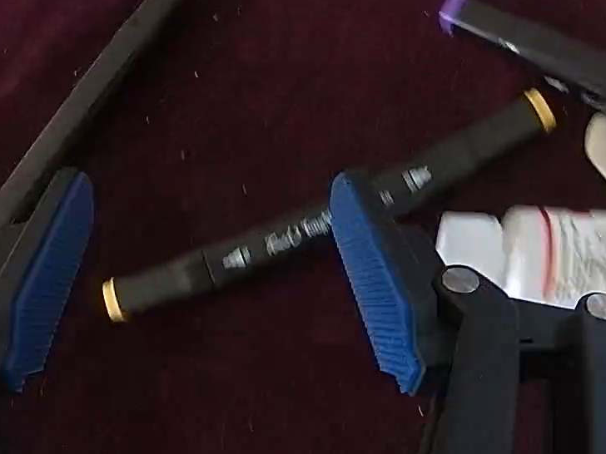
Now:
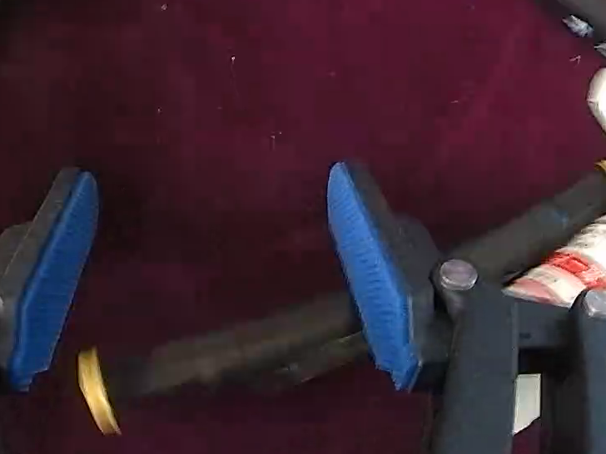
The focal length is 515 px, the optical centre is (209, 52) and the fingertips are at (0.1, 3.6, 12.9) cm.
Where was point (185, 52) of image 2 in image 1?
[205, 186]
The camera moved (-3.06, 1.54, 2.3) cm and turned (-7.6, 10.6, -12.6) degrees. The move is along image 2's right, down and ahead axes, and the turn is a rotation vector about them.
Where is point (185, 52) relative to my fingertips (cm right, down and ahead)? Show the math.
Match in image 1: (205, 186)
Lens distortion: small
Corrected for the turn = (205, 186) rotated by (7.6, -10.6, 12.6) degrees = (88, 103)
Disparity in x = 88 - 185 = -97 px
Pixels from centre = 88 - 209 = -121 px
Depth = (focal length * move right - pixels from centre * move ahead) / disparity = (515 * (-3.06) - (-121) * 2.3) / (-97) = (-1575.9 - (-278.3)) / (-97) = -1297.6 / (-97) = 13.4 cm
Right of the camera = (x - centre x) * depth / focal length = (185 - 209) * 13.4 / 515 = -0.6 cm
Down from the camera = (y - centre y) * depth / focal length = (52 - 52) * 13.4 / 515 = 0.0 cm
Offset = (right, down, depth) - fingertips = (-0.6, 0.0, 13.4) - (0.1, 3.6, 12.9) = (-0.7, -3.6, 0.5) cm
If I closed now, would that point be between the fingertips? no
